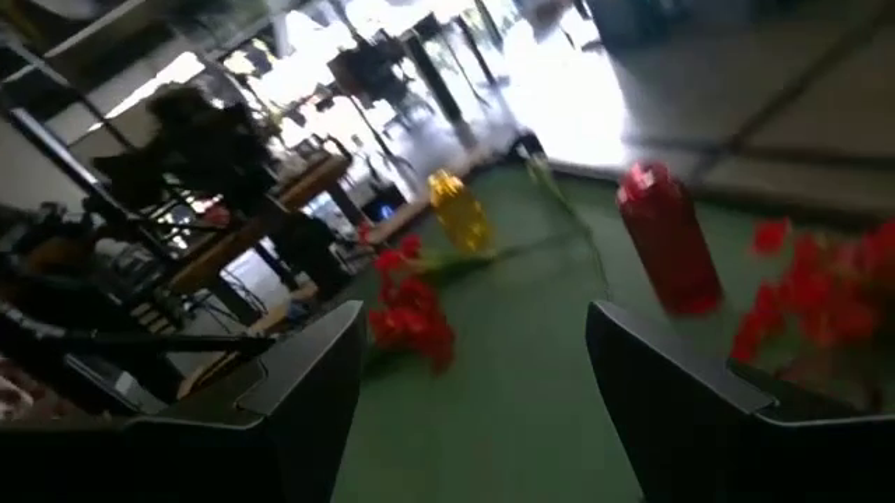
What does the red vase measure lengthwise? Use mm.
127 mm
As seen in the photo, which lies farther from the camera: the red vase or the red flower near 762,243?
the red flower
